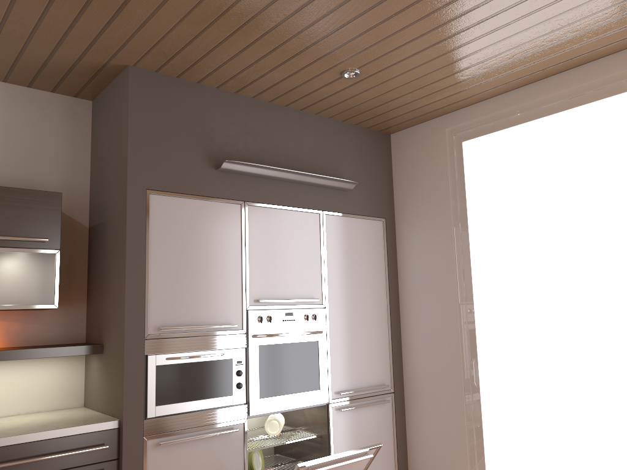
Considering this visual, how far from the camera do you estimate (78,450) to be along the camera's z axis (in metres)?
2.46

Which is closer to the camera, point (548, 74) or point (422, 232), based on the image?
point (548, 74)

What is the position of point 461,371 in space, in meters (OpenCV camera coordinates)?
(0.95, 0.87, 3.48)

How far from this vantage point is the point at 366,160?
3.89 metres

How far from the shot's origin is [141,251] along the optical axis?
2751mm

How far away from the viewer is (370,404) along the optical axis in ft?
11.7

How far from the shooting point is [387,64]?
2927 mm

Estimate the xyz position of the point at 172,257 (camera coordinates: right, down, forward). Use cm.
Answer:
(-74, 12, 286)

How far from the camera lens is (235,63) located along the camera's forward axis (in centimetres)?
286

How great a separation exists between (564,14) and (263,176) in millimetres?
1770

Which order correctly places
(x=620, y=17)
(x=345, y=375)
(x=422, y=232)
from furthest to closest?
(x=422, y=232) > (x=345, y=375) > (x=620, y=17)

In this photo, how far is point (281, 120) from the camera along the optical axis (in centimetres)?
344

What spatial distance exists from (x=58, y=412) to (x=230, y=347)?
3.16 feet

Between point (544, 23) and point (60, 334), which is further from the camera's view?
point (60, 334)

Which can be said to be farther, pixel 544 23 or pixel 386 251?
pixel 386 251

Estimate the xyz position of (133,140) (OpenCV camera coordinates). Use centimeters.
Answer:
(-93, -49, 280)

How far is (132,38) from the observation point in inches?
101

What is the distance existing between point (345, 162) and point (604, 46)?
5.47 feet

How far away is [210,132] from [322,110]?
2.71 ft

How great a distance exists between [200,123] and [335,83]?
2.66 ft

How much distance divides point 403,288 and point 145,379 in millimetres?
1940

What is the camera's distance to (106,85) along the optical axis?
309 cm

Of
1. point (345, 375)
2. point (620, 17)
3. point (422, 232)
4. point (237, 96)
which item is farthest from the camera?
point (422, 232)
